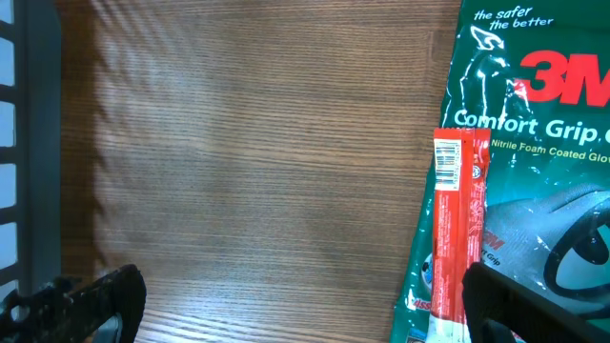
1. In the wrist view, how should the gripper be shifted to sit in line with the red stick pack at (460, 143)? (Unit: metres) Use signs: + is right and up.
(0.097, 0.004)
2. how far do the fingers have to go forward to get to the packet at (528, 91)
(Unit: metres)
0.113
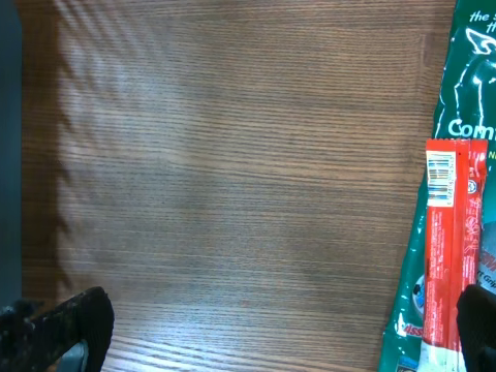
3. In the wrist view, how should the gripper be shifted to sit in line with the red stick packet at (455, 155)? (Unit: metres) Use signs: + is right and up.
(0.097, 0.004)
4. how far do the fingers have to go forward to get to the red stick packet at (455, 155)
(Unit: metres)
0.109
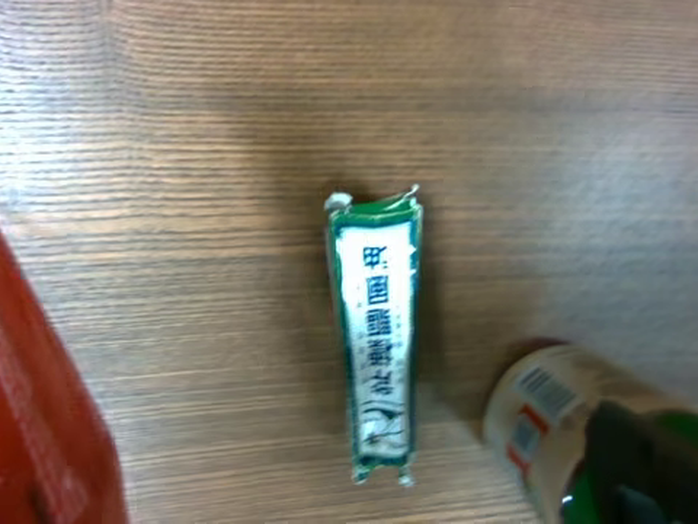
5. In the wrist view, how should the gripper be shifted to sit in line with the green packet at (372, 230)? (Unit: metres) Count right and up as positive.
(0.008, 0.020)
6. how far do the fingers have to go forward to get to the barcode strip at (547, 393)
(Unit: metres)
0.068
